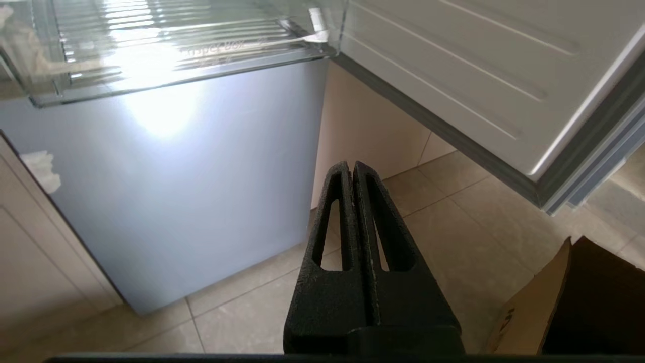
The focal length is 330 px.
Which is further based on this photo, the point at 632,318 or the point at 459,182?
the point at 459,182

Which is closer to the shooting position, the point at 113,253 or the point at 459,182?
the point at 113,253

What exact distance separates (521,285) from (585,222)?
604mm

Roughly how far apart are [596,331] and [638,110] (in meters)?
1.043

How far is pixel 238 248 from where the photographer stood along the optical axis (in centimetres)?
107.0

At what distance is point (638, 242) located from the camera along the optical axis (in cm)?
150.2

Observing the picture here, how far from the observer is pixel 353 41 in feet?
1.896

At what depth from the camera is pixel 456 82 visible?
0.446 metres

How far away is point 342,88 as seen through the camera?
97.1 cm

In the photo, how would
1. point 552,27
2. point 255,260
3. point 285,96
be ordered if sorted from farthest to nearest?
point 255,260
point 285,96
point 552,27

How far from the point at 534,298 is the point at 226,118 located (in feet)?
3.256

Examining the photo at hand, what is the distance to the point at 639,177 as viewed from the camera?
1825 millimetres

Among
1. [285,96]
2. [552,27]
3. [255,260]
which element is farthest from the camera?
[255,260]

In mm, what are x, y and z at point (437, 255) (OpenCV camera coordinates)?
(492, 313, 1335)

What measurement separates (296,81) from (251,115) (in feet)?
0.433

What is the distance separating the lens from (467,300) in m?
1.205

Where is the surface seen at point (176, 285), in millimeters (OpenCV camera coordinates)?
(-446, 335, 1034)

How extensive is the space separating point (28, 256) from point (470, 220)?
5.118 ft

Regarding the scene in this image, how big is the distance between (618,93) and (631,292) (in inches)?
35.60

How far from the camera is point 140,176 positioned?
70.8 cm

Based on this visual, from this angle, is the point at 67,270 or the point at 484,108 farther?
the point at 67,270

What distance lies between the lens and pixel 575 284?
0.993m

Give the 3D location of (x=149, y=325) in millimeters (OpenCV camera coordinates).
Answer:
(-541, 471, 1054)
